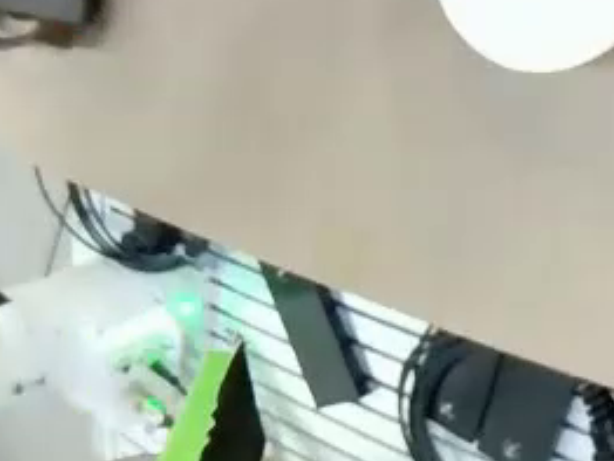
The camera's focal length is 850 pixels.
In three-dimensional space, how far apart are the surface at <120, 289> and the surface at <603, 5>? Answer in a sentence.
Measured point to point, the surface at <120, 289> and the surface at <603, 5> are 653 millimeters apart.
what is distance of the surface at <31, 272> to the camera
Answer in a sentence.
From the lens, the surface at <31, 272> is about 2662 millimeters away.
Check if the surface at <120, 289> is closer to camera than the surface at <603, 5>.
No
Identify the one closer to the camera: the surface at <289, 200> or the surface at <570, 101>. Answer in a sentence.
Of the surface at <289, 200> and the surface at <570, 101>, the camera is closer to the surface at <570, 101>.
What distance is the surface at <371, 181> from the camera at? Answer in a sentence.
From the lens, the surface at <371, 181> is about 504 millimeters away.
How far does the camera sit from the surface at <111, 148>? Answer in a sentence.
The distance between the lens and the surface at <111, 148> is 685 millimeters.
How much is the distance from the surface at <289, 200> to the surface at <371, 181>? Answer in a sentence.
Going straight from the surface at <289, 200> to the surface at <371, 181> covers 72 millimeters.
